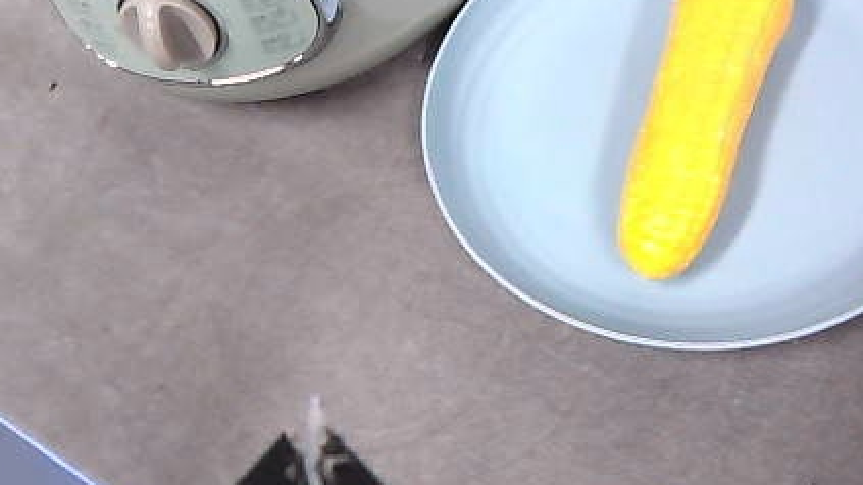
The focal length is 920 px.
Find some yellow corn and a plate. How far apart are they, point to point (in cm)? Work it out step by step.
Yellow corn: pixel (731, 15), depth ≈ 33.8 cm
Plate: pixel (831, 223), depth ≈ 33.1 cm
Difference in the image plane ≈ 8.3 cm
Depth difference = 33.8 − 33.1 = 0.7 cm
Distance = √(difference in the image plane² + depth difference²) = √(8.3² + 0.7²) = 8.3 cm
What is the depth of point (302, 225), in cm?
40.4
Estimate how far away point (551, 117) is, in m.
0.38
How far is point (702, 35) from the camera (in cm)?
33.8
